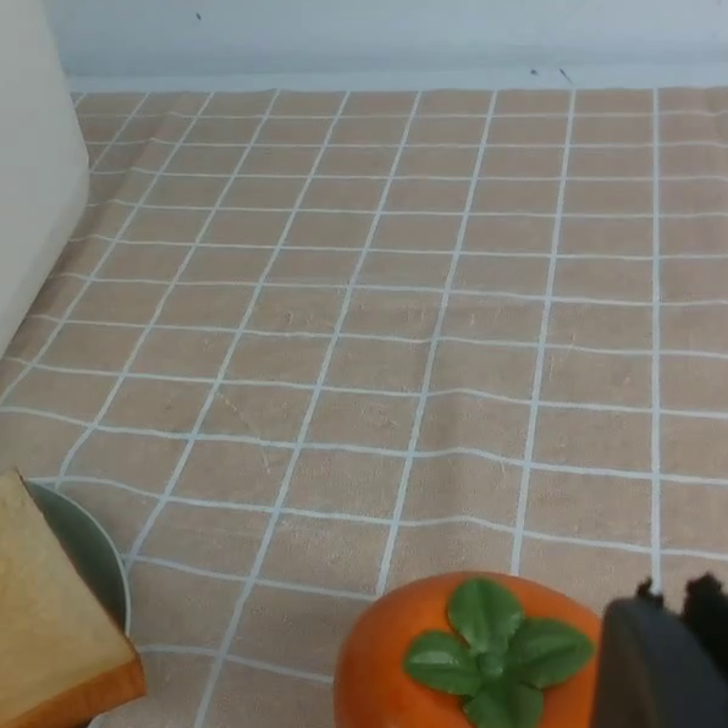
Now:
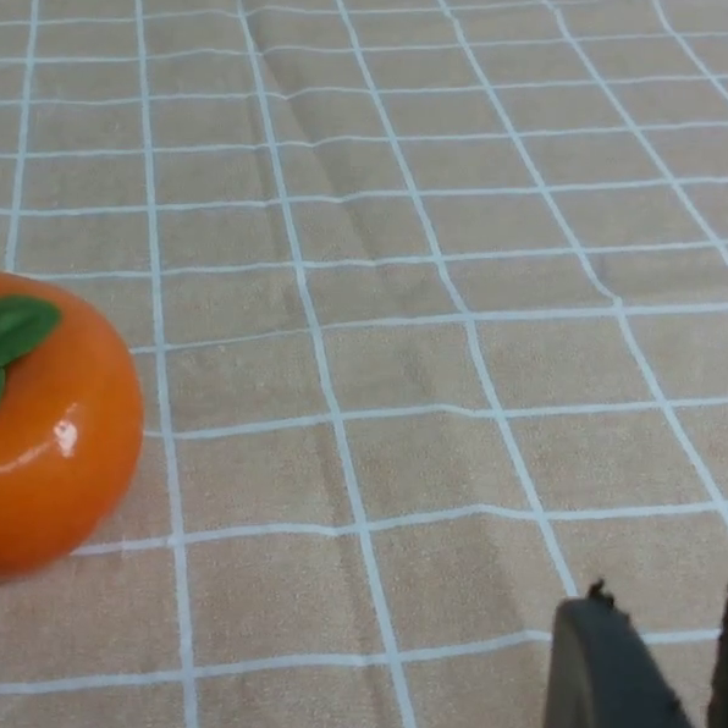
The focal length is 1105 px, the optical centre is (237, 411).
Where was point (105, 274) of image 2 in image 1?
[608, 544]
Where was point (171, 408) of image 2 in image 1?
hidden
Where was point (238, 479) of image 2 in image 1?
out of view
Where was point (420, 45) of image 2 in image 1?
out of view
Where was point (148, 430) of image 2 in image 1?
hidden
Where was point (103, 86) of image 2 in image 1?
[615, 333]
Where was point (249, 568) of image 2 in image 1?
out of view
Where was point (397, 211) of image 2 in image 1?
out of view
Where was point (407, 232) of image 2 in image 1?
out of view
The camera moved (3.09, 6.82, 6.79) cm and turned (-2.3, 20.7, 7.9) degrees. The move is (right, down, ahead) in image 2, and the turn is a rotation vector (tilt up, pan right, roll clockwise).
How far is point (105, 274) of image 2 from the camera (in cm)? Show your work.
Same point in image 1: (608, 544)
Lens distortion: small
Corrected for the turn = (608, 544) rotated by (2.3, -20.7, -7.9) degrees = (207, 470)
Shift in y = 470 - 274 = 196 px
Pixels from centre = 470 - 411 = 59 px
Depth = (focal length · move down - pixels from centre · move ahead) / shift = (1105 · 6.82 - 59 · 6.79) / 196 = (7536.1 - 400.61) / 196 = 7135.49 / 196 = 36.4 cm
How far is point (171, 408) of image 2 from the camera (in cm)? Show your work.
Same point in image 1: hidden, so can't triangulate
Depth by eye ≈ 31.4 cm
